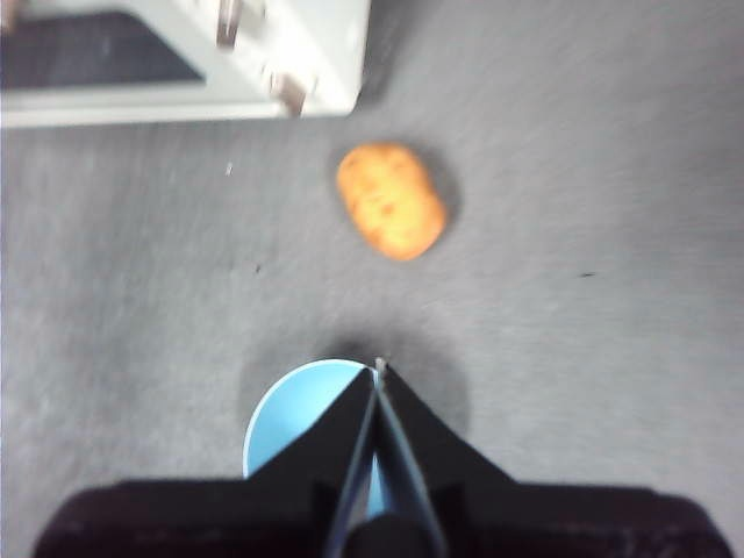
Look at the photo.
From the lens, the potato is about 0.345 m away.
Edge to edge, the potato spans 0.061 m.
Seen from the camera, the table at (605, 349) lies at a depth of 0.344 m.
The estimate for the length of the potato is 0.088 m.
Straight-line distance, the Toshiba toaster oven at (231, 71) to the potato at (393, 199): 0.144 m.
